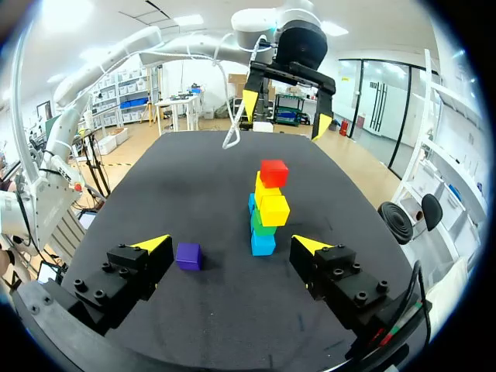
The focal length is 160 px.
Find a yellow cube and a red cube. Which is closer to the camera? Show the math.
Yellow cube: at (274, 208), depth ≈ 19.4 cm
Red cube: at (274, 172), depth ≈ 21.4 cm
Compare the depths: 19.4 < 21.4
Closer to the camera: yellow cube
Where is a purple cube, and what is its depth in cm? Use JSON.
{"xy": [188, 257], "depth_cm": 19.1}
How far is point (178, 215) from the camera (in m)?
0.290
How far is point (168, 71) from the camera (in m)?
3.281
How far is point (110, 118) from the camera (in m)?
3.558
